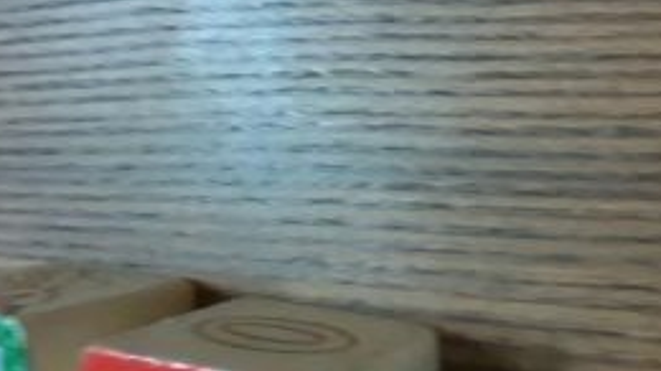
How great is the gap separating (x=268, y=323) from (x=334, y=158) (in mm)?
23

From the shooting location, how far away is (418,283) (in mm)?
105

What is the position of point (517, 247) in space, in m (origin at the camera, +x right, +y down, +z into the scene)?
(0.023, 0.008, 0.098)

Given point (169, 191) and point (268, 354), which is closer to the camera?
point (268, 354)

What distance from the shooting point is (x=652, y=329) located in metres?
0.09

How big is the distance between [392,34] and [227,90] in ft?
0.08

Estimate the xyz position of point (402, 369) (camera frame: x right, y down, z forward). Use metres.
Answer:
(0.008, 0.021, 0.093)

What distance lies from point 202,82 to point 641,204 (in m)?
0.06

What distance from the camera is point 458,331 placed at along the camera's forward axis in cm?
10.2

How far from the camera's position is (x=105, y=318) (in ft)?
0.35

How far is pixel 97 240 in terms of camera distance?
0.13 metres

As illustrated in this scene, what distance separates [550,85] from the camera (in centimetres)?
9.5

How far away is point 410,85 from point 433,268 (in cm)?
2.3

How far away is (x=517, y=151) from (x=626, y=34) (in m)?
0.02

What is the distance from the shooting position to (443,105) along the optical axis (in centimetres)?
10.2

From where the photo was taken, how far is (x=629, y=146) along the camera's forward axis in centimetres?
9.1

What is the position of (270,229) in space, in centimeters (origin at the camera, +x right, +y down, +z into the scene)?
(-0.8, 0.6, 11.5)

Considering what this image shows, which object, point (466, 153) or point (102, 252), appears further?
point (102, 252)

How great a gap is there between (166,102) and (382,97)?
0.03m

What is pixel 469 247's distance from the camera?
10.1 cm

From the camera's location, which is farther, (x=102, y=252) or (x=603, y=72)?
(x=102, y=252)
